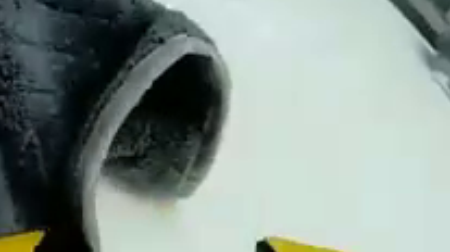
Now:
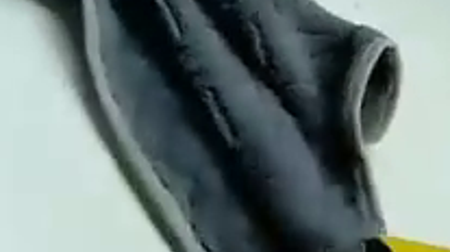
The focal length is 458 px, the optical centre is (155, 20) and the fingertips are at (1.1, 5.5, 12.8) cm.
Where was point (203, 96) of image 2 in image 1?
out of view
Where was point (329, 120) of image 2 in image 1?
[56, 168]
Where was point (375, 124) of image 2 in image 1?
[175, 177]
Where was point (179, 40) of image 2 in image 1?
out of view
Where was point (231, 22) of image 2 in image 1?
out of view
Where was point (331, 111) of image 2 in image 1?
[63, 153]
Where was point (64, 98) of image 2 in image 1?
out of view
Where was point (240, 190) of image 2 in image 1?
out of view
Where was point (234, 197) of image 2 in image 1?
out of view
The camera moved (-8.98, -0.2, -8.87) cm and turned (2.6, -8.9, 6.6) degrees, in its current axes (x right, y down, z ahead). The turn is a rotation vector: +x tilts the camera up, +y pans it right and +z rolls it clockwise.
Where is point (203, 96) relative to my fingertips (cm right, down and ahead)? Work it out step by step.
In image 1: out of view, so can't triangulate
Depth ≈ 20.8 cm
Right of the camera = (x - centre x) * depth / focal length = (203 - 155) * 20.8 / 458 = 2.2 cm
Down from the camera = (y - centre y) * depth / focal length = (96 - 20) * 20.8 / 458 = 3.5 cm
From the fingertips = (right, down, depth) - fingertips = (2.2, 3.5, 20.8) - (1.1, 5.5, 12.8) = (1.1, -2.0, 8.0) cm
Between the fingers? no
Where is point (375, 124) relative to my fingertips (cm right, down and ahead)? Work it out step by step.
In image 1: (175, 177)
Lens distortion: too large to triangulate
Depth ≈ 24.2 cm
Right of the camera ≈ 12.9 cm
Down from the camera ≈ 6.1 cm
From the fingertips = (right, down, depth) - fingertips = (12.9, 6.1, 24.2) - (1.1, 5.5, 12.8) = (11.8, 0.6, 11.4) cm
Between the fingers? no
